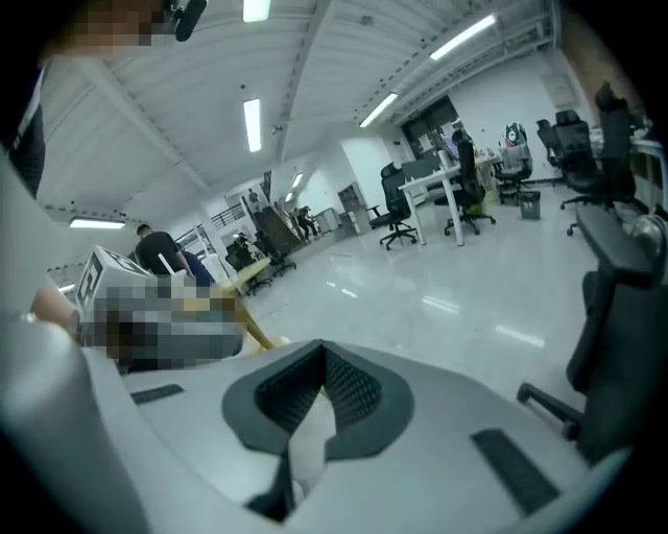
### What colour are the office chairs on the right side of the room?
Black

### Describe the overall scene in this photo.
This is a wide, fisheye view of a large open office or workshop with a shiny floor and strip lights on the ceiling. Desks and wheeled chairs stand around the room, and a few people can be seen on the left and in the background. Part of the gripper fills the bottom of the view.

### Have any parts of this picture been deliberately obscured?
Yes, some areas are pixelated.

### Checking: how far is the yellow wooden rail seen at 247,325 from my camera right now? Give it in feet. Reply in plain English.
The yellow wooden rail seen at 247,325 lies at roughly 1.8 feet from the camera.

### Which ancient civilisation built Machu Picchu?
The Inca

